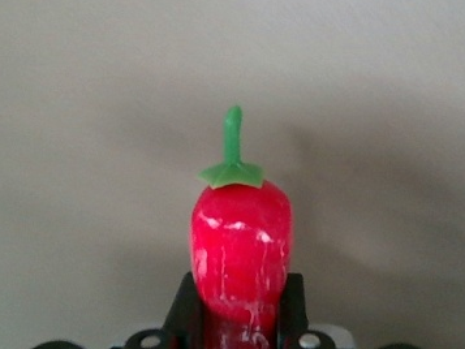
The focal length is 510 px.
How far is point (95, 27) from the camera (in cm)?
21.2
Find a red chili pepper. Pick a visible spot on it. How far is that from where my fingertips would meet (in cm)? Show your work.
Where the fingertips would meet: at (242, 303), depth ≈ 16.4 cm
Red chili pepper: at (241, 218), depth ≈ 13.7 cm
Forward = object depth - fingertip depth = 13.7 - 16.4 = -2.7 cm
Right of the fingertips ≈ 0.2 cm
Down from the fingertips ≈ -3.4 cm
Total distance = √(forward² + right² + down²) = √((-2.7)² + 0.2² + (-3.4)²) = 4.3 cm
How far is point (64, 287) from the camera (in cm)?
23.3
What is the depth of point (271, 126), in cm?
20.6
